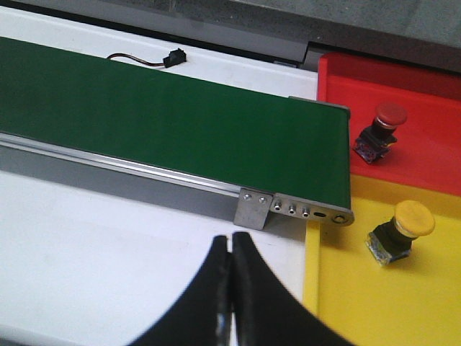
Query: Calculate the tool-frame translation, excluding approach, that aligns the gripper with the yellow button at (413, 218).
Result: 175 millimeters to the right / 95 millimeters down
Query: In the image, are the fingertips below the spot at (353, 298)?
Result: no
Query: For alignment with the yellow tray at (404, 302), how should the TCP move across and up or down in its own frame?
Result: 174 millimeters to the right / 183 millimeters down
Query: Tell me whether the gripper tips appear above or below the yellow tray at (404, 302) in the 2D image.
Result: above
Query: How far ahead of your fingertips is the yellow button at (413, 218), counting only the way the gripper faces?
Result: about 198 millimeters
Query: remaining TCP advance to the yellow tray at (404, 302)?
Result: about 185 millimeters
